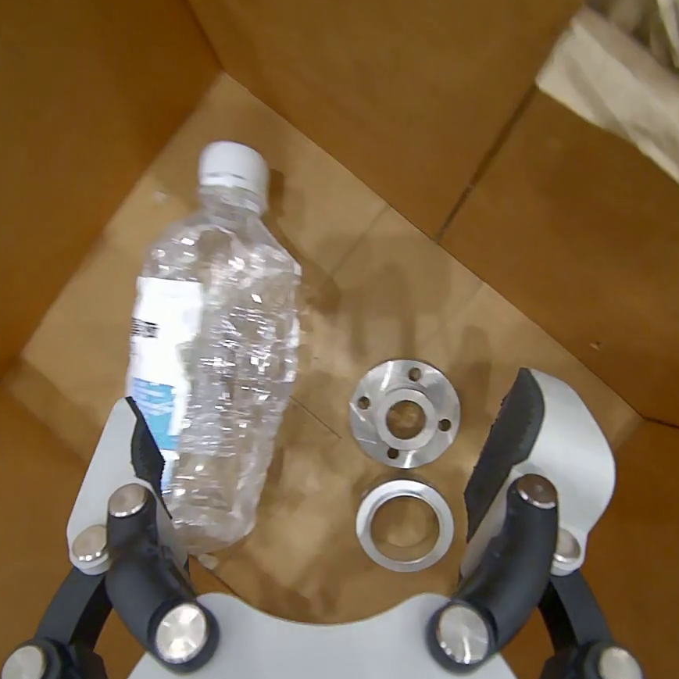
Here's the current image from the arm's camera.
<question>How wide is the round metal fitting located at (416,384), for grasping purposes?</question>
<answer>approximately 0.058 m</answer>
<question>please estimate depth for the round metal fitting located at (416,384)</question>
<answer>approximately 0.199 m</answer>
